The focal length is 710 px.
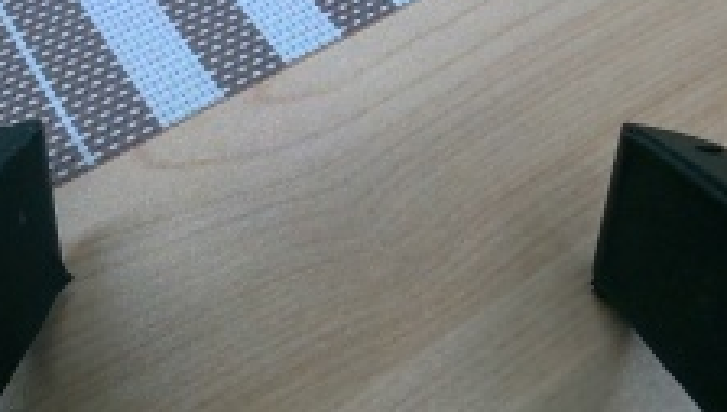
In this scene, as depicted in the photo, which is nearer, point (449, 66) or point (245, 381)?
point (245, 381)

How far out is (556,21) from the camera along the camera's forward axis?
0.13m

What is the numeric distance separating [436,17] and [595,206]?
0.04 m

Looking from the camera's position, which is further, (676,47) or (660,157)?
(676,47)

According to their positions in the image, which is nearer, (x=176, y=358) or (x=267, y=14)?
(x=176, y=358)

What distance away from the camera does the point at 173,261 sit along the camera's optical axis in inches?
3.92

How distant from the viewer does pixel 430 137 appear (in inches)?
4.44

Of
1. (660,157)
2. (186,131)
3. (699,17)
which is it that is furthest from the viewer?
(699,17)

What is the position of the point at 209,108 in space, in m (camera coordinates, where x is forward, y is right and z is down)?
(0.110, -0.025, -0.016)

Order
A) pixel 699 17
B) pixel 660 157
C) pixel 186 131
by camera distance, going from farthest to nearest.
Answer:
pixel 699 17, pixel 186 131, pixel 660 157

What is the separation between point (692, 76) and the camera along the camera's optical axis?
0.12 meters

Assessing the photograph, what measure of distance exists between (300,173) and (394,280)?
0.02m

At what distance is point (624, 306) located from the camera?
0.10 meters

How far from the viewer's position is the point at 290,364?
3.77 inches

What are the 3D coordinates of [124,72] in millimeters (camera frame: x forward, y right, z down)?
(111, -39, -22)

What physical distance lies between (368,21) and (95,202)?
55 mm

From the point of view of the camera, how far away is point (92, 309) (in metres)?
0.10

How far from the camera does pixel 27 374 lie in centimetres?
9.0

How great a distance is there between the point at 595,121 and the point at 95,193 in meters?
0.08

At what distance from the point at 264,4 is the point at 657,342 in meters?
0.08

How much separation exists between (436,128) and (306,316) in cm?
3.7

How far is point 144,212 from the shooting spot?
0.10 metres

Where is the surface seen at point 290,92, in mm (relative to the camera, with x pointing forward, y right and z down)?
(113, -12, -18)
